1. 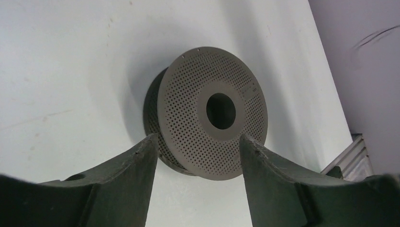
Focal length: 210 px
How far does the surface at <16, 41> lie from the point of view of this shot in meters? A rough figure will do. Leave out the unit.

0.24

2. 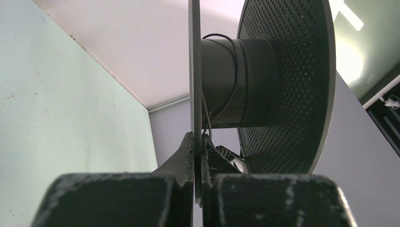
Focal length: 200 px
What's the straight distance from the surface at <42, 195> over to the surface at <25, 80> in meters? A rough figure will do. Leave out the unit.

0.21

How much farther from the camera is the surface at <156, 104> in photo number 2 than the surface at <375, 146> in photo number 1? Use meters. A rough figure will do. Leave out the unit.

0.38

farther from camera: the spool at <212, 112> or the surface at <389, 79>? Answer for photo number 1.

surface at <389, 79>

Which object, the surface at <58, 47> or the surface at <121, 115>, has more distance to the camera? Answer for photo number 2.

surface at <121, 115>

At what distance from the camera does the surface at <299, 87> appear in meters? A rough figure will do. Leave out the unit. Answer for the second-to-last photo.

0.54

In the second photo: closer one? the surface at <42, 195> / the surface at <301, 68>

surface at <301, 68>

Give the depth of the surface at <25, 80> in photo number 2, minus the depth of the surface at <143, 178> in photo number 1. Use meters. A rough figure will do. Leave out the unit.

0.27

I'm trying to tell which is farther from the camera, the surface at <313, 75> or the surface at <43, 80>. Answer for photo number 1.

surface at <313, 75>

